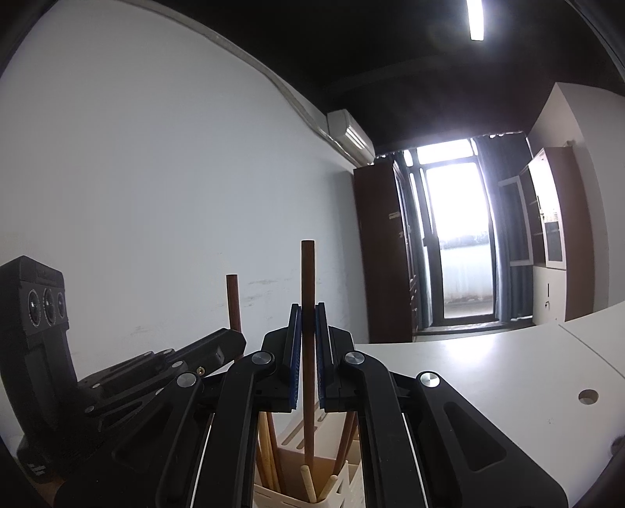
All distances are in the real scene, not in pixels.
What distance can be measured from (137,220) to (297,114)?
50.98 inches

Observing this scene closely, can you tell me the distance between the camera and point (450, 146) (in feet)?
8.333

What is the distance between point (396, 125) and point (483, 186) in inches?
50.74

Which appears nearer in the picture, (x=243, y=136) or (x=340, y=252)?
(x=243, y=136)

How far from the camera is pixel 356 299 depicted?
1927 mm

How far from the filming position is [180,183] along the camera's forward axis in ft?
2.292

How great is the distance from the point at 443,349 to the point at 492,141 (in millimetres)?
2885

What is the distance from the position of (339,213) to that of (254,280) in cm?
105.4

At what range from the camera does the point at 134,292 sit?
53.0cm

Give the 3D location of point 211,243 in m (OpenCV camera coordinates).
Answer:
(-0.363, -0.044, 0.806)

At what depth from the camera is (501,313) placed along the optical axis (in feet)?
6.780

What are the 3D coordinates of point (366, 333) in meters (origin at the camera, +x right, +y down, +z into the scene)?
(0.492, 0.711, 2.094)

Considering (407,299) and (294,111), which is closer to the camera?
(294,111)

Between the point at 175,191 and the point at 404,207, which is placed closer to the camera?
the point at 175,191

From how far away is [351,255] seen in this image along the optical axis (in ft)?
6.373

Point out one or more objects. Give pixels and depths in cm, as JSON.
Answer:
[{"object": "white counter", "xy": [488, 371], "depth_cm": 39.5}]

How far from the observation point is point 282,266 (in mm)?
1150

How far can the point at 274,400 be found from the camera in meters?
0.064
